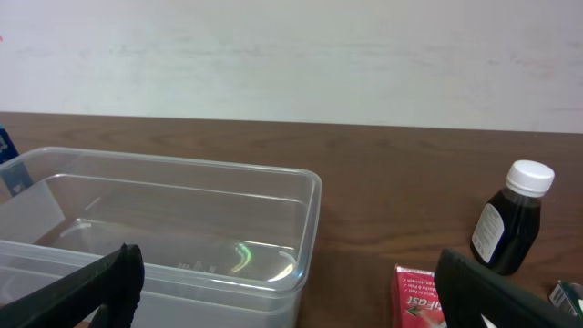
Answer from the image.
Would the horizontal pixel coordinate of the centre be smaller than that of the red box at pixel (417, 313)?
Yes
If the red box at pixel (417, 313) were pushed directly away from the centre of the photo, which way would it move in the image, right or left?
Right
Hit the white cap at pixel (531, 176) sideways toward the farthest side edge of the frame. Which way is that, left or right?
Left
